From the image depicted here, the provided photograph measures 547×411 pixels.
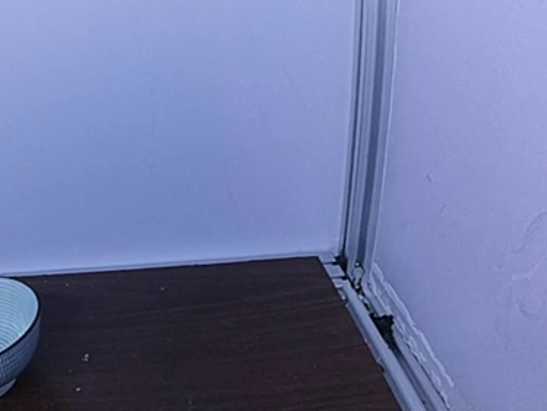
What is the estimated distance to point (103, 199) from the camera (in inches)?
18.37

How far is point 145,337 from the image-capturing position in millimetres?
377

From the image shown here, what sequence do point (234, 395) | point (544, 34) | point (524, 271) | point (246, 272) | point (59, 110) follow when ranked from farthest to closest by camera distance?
point (246, 272), point (59, 110), point (234, 395), point (524, 271), point (544, 34)

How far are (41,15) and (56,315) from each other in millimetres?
268

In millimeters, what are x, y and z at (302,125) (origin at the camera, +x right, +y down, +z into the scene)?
(28, -79, 482)

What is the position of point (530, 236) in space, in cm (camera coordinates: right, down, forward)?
(15.7, 1.6, 27.6)

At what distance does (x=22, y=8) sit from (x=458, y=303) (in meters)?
0.440

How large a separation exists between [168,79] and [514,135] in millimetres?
296

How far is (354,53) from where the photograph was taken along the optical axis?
1.509ft

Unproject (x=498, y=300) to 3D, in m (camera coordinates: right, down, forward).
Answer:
(0.153, 0.061, 0.308)

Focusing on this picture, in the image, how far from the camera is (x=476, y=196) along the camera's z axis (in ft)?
1.090

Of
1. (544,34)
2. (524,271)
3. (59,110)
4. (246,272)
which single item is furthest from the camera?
(246,272)

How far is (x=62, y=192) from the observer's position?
45.4cm

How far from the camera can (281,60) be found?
17.84 inches

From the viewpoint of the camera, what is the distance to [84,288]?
0.435 m

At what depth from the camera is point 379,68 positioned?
44.4 centimetres

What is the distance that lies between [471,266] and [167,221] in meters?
0.294

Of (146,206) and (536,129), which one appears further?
(146,206)

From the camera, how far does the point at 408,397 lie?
1.074ft

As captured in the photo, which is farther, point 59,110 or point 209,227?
point 209,227

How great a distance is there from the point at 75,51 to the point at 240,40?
0.150m

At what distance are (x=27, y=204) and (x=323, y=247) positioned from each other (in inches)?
12.43

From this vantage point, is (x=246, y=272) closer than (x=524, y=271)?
No
